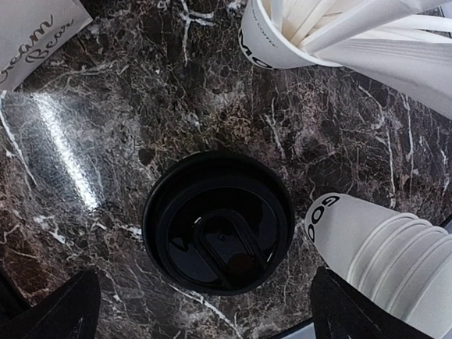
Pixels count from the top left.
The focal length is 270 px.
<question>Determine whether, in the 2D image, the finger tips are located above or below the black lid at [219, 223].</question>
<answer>below</answer>
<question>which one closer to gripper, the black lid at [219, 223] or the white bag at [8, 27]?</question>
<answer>the black lid</answer>
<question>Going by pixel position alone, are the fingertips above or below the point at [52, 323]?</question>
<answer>above</answer>
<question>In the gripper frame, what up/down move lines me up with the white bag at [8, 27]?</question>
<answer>10.6 cm up</answer>
